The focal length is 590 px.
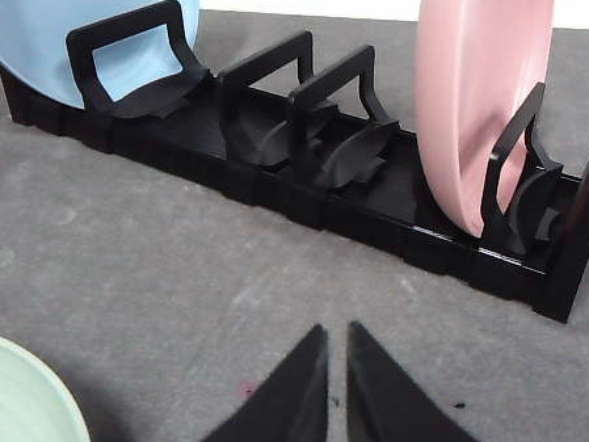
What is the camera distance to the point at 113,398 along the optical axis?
254 millimetres

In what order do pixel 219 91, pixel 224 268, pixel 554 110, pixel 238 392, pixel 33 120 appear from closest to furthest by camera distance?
pixel 238 392 < pixel 224 268 < pixel 219 91 < pixel 33 120 < pixel 554 110

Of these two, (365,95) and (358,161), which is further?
(365,95)

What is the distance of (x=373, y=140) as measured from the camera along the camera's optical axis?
1.289 feet

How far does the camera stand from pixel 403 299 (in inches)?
11.85

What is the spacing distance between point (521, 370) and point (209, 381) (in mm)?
139

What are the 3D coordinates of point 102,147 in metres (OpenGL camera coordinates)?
(-0.130, 0.050, -0.414)

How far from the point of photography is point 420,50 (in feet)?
0.772

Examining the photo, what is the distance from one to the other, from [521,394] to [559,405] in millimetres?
16

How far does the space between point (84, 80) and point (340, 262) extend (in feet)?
0.712

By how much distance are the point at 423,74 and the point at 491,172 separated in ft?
0.238

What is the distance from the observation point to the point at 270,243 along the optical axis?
1.109ft

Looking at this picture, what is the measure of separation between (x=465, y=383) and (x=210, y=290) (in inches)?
5.17

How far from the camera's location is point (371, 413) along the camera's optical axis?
0.088m

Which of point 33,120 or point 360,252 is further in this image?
point 33,120

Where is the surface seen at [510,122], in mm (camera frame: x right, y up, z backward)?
(113, 52, -303)

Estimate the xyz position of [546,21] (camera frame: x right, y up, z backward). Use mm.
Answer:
(158, 126, -361)

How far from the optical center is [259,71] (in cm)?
37.1

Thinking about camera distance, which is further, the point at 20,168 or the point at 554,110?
the point at 554,110

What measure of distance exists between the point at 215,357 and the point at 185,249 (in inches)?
3.15

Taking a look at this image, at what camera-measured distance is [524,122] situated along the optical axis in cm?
31.1

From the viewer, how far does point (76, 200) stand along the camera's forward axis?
36.9cm

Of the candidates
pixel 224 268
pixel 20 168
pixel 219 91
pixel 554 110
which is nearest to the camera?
pixel 224 268
